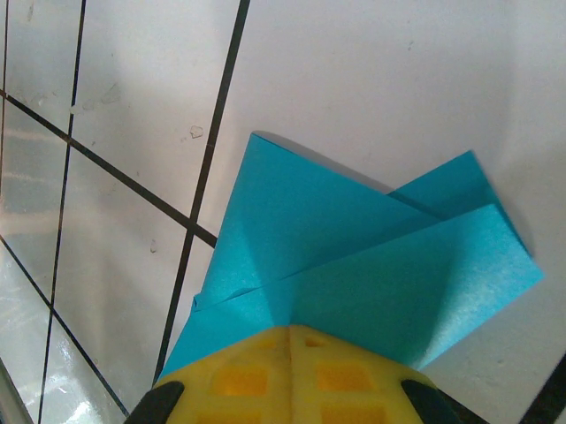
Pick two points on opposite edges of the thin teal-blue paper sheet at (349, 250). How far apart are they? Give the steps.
Physical size ~ 7.8 cm
Endpoints: (214, 254), (521, 245)
Size in pixels = sqrt((521 - 214)**2 + (254 - 245)**2) = 307 px
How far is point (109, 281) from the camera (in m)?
0.156
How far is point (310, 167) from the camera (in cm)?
8.5
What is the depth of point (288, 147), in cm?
9.2
